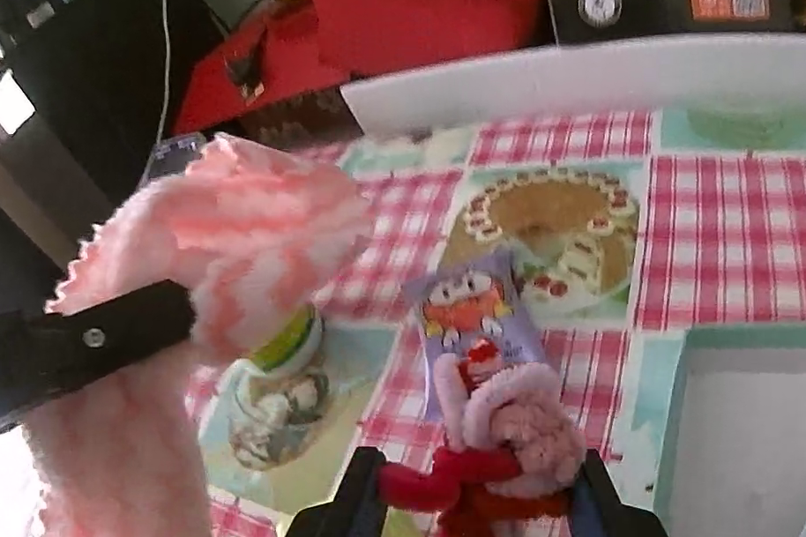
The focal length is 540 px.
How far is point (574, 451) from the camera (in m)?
0.109
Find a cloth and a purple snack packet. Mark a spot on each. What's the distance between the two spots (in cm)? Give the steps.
Cloth: pixel (251, 228), depth ≈ 15.6 cm
Purple snack packet: pixel (467, 304), depth ≈ 26.4 cm
Offset across the image ≈ 6.9 cm
Depth offset = 26.4 - 15.6 = 10.8 cm
Total distance = sqrt(offset across the image^2 + depth offset^2) = sqrt(6.9^2 + 10.8^2) = 12.8 cm
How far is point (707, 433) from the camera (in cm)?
19.7
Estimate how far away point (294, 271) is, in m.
0.142
